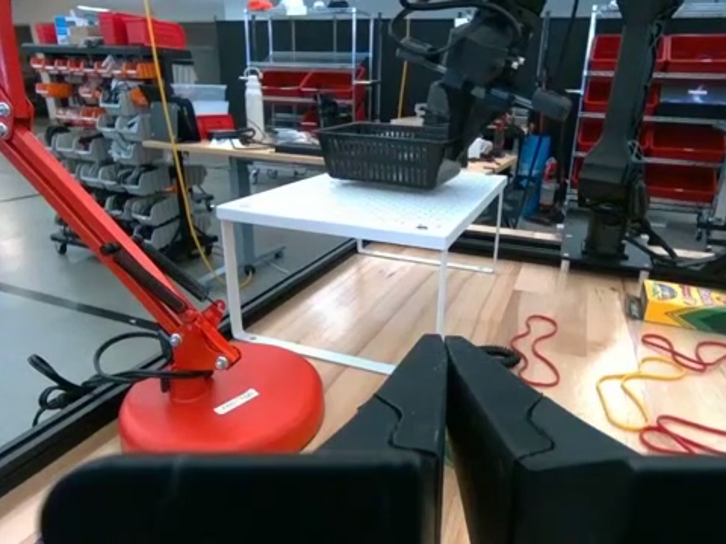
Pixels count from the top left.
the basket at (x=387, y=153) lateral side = Left
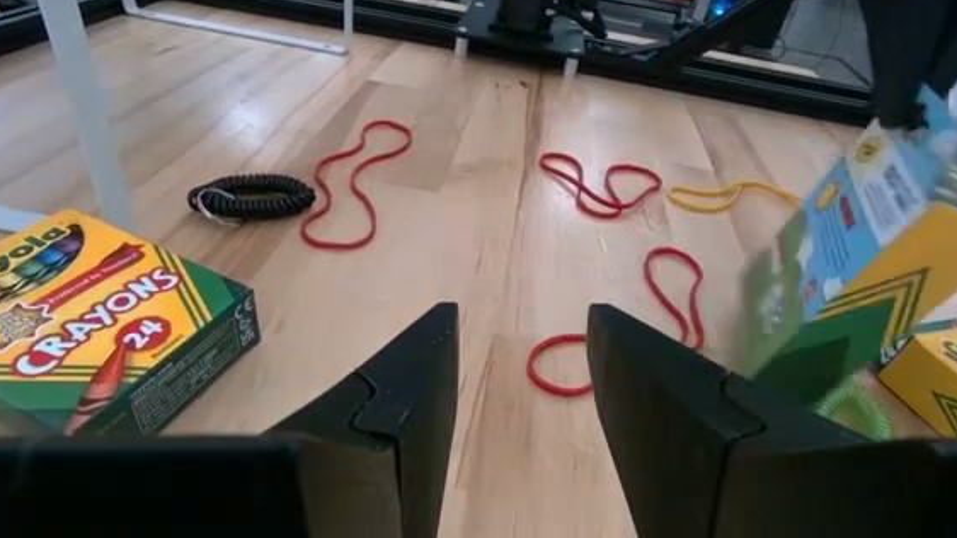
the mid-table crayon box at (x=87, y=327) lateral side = Left
